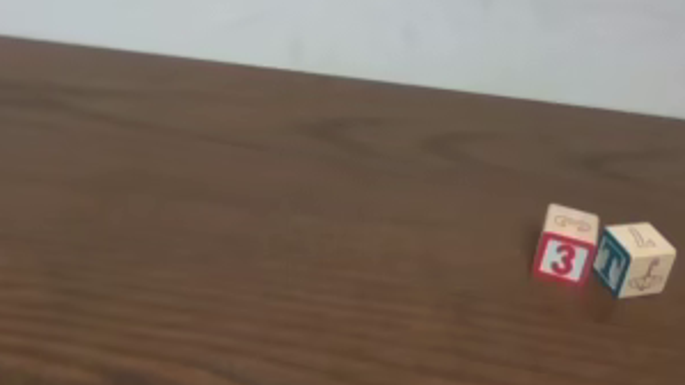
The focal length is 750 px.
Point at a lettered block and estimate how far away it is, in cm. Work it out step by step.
Position in the image: (571, 228)
Opposite edges: (557, 281), (575, 210)
Size in the image = sqrt((575 - 557)^2 + (281 - 210)^2) = 73 px
Actual size: about 4.1 cm
Distance from the camera = focal length * actual size / size in the image = 750 * 4.1 / 73 = 42.1 cm
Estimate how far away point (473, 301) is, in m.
0.39
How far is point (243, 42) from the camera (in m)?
0.59
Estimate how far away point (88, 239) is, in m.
0.39
